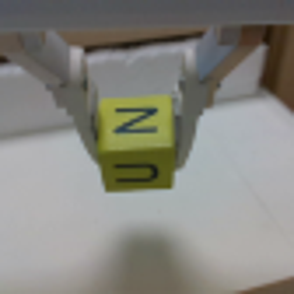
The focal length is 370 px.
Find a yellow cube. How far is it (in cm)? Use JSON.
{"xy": [138, 138], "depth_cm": 17.5}
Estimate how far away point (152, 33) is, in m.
0.306
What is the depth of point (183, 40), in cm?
33.7
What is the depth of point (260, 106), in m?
0.342
